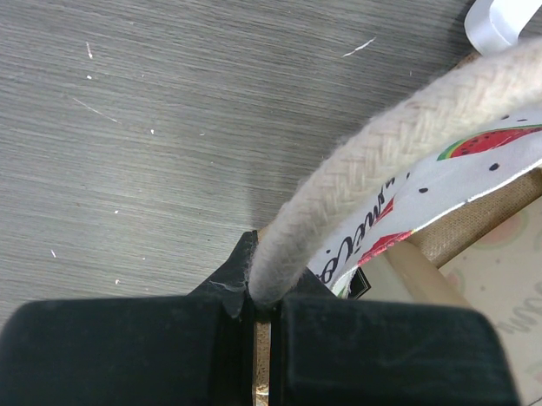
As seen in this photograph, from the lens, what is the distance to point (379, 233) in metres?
0.14

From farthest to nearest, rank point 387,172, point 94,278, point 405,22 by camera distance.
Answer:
point 94,278 > point 405,22 > point 387,172

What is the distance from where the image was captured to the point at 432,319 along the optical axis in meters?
0.03

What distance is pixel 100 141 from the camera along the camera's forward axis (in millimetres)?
251

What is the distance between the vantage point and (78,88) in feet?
0.78

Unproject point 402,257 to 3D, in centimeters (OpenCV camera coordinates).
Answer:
(9.5, 3.9, 24.5)

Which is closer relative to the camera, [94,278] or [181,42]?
[181,42]

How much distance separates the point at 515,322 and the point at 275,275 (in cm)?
20.9

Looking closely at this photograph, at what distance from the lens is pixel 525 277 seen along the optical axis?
0.22 m

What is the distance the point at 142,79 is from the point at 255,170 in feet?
0.34

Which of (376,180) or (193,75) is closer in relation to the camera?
(376,180)

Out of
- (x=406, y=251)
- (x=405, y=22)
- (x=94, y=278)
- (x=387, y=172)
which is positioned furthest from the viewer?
(x=94, y=278)

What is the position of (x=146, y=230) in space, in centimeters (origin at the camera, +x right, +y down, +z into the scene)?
(-10.2, 2.2, 27.6)

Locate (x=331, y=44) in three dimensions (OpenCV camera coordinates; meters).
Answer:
(0.042, -0.109, 0.233)

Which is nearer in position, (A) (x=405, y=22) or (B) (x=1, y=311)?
(A) (x=405, y=22)

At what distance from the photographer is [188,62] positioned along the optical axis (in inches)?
9.23

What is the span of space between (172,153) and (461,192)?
0.20 meters

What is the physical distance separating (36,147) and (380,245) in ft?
0.84

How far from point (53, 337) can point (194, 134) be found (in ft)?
0.76

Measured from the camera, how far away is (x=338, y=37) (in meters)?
0.23

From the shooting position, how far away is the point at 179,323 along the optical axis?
33 millimetres

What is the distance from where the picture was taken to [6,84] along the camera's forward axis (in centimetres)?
23.6

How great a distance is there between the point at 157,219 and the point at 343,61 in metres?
0.18
